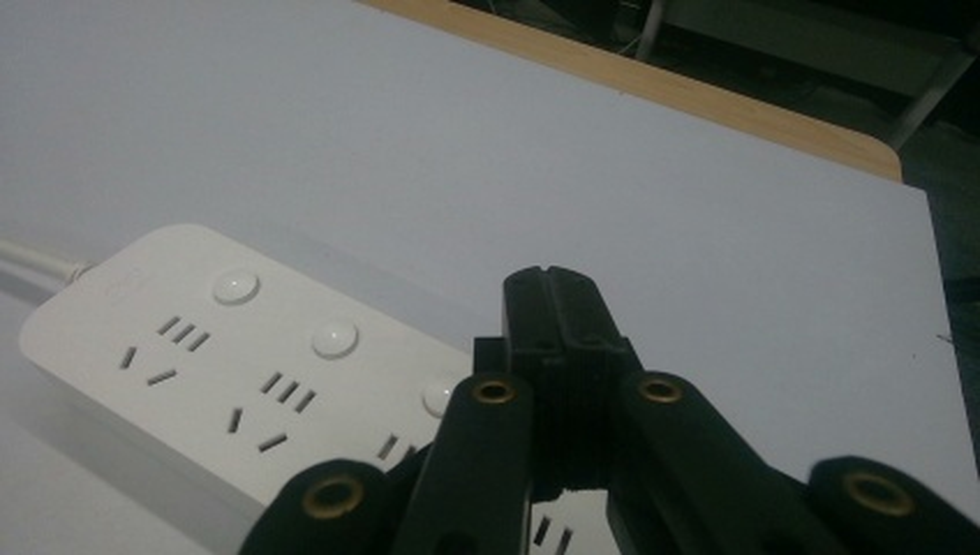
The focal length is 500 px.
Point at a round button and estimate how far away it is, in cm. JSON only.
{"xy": [336, 338], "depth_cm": 16.2}
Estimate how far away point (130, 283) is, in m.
0.17
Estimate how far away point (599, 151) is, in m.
0.30
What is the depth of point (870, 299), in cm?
24.4
